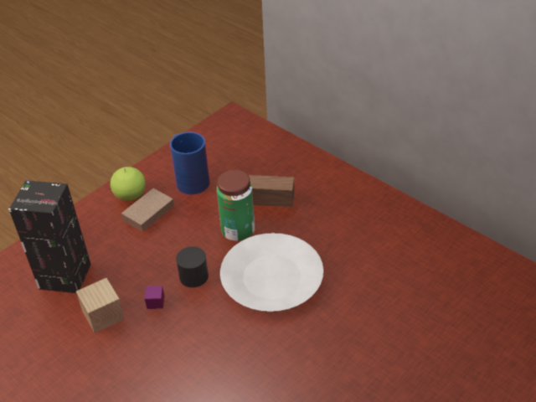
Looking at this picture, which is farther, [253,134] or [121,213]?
[253,134]

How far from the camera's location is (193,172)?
1.476 meters

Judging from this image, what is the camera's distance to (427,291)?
1313 mm

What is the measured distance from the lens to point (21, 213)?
3.975ft

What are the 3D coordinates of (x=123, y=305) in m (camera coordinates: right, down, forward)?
(-0.250, 0.181, 1.314)

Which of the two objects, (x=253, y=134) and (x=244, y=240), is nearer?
(x=244, y=240)

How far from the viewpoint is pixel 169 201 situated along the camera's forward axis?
1.472 metres

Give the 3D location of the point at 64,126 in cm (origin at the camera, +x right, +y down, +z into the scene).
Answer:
(-83.8, -30.6, 312.7)

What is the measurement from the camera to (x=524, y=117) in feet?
4.454

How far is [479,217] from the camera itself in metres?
1.570

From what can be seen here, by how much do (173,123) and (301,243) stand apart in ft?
6.029

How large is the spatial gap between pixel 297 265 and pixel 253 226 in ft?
0.385

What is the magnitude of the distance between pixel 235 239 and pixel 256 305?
0.167 m

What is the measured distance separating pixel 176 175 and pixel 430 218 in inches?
19.68

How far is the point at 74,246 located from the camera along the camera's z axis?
130.3 centimetres

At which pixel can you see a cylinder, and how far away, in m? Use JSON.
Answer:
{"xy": [192, 266], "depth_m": 1.304}

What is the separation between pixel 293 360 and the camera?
1.219 metres

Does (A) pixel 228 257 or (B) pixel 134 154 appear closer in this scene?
(A) pixel 228 257

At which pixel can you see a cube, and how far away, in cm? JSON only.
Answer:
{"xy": [154, 297], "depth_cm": 128.7}
